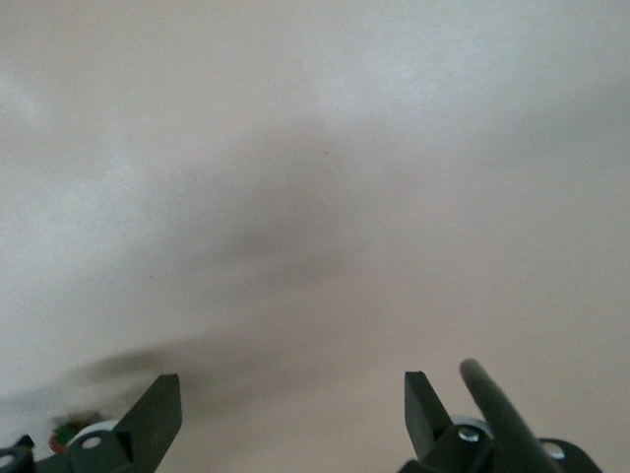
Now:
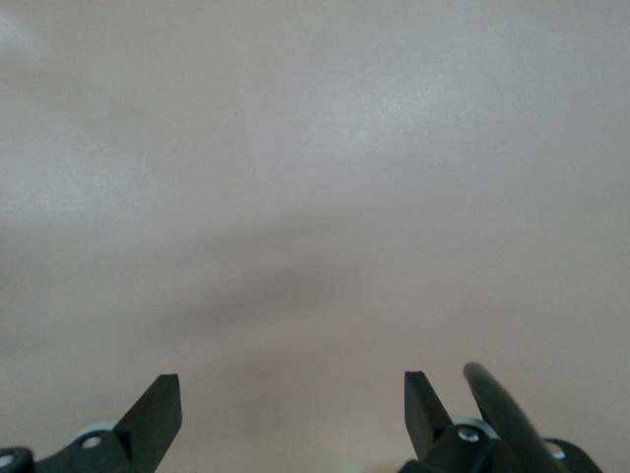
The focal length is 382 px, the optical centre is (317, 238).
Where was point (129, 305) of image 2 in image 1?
[213, 416]
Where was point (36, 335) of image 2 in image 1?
hidden
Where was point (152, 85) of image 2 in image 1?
[199, 136]
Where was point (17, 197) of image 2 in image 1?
[50, 305]
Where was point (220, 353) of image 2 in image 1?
[335, 459]
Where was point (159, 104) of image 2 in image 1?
[214, 163]
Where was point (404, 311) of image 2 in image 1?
[584, 395]
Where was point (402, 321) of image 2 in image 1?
[581, 407]
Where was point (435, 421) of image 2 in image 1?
on the gripper
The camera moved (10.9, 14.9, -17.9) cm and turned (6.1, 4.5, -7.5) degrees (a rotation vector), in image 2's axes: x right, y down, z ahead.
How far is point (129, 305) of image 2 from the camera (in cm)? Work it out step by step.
In image 1: (213, 416)
Lens distortion: small
Without the rotation = (213, 416) rotated by (-6.1, -4.5, 7.5) degrees = (146, 455)
Disparity in y = 455 − 305 = 150 px
Pixels from centre = 455 − 238 = 217 px
Depth = (focal length × move down − pixels from centre × move ahead) / disparity = (382 × 14.9 − 217 × (-17.9)) / 150 = (5691.8 − (-3884.3)) / 150 = 9576.1 / 150 = 63.8 cm
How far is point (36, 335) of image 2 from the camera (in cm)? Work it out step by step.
In image 1: hidden, so can't triangulate
Depth ≈ 65.8 cm
